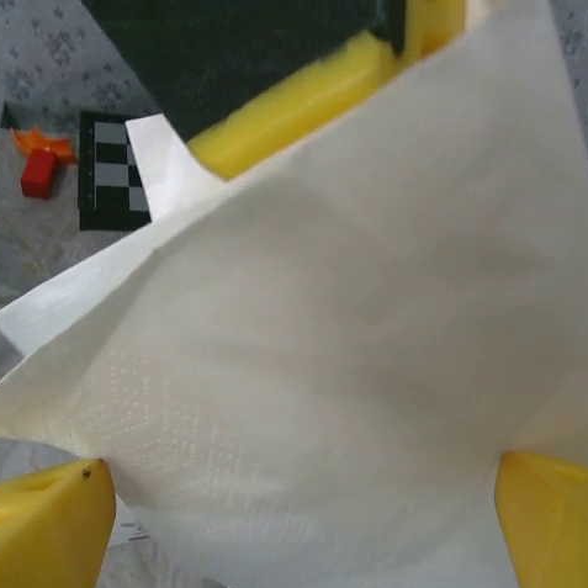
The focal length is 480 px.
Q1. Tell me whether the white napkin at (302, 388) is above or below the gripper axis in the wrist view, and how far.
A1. Up 0.9 inches

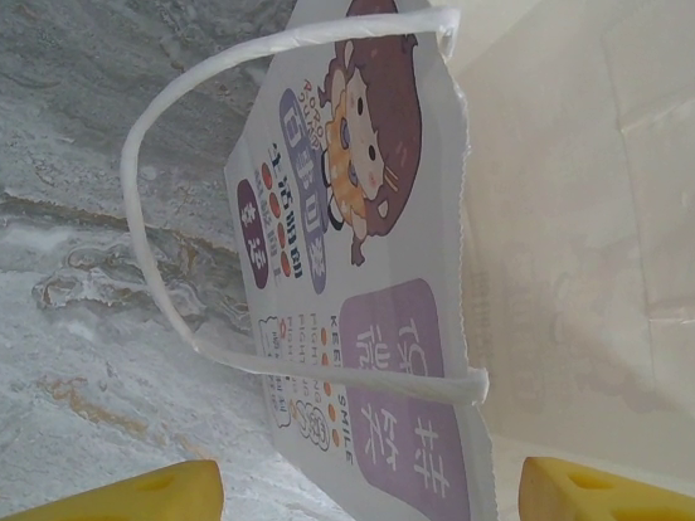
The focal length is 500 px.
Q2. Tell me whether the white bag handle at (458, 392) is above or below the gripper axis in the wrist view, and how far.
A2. Up 0.5 inches

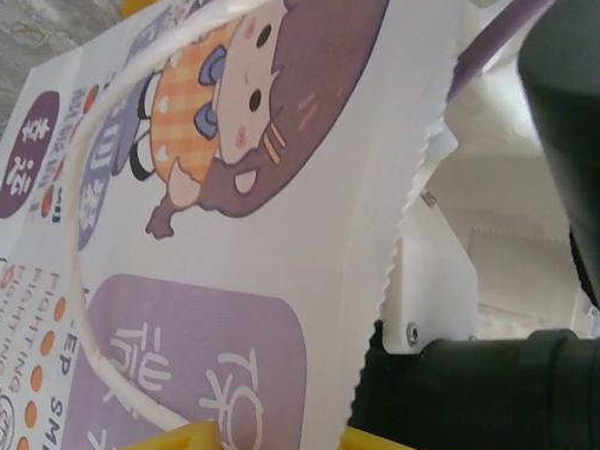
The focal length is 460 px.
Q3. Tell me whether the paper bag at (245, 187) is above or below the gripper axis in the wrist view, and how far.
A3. Up 1.8 inches

